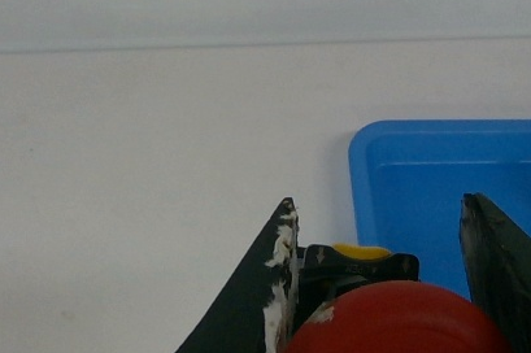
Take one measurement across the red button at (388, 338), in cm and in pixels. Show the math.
Real size ≈ 3.0 cm
Edges: (294, 338), (503, 338)
Size in the image = 503 − 294 = 209 px
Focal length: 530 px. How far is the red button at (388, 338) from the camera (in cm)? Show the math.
Depth = focal length × real size / size in the image = 530 × 3.0 / 209 = 7.6 cm
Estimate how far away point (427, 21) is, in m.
0.563
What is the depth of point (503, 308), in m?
0.081
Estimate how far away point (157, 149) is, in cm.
43.6
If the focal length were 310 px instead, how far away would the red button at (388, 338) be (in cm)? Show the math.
Depth = focal length × real size / size in the image = 310 × 3.0 / 209 = 4.4 cm
